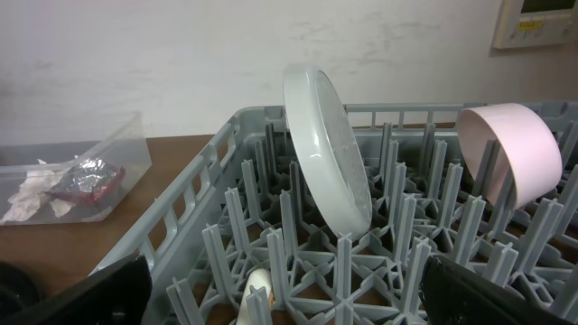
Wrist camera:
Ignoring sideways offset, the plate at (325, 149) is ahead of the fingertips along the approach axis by 128 mm.
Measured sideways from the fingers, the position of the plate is 28 mm to the right.
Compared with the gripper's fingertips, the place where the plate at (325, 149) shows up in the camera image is higher.
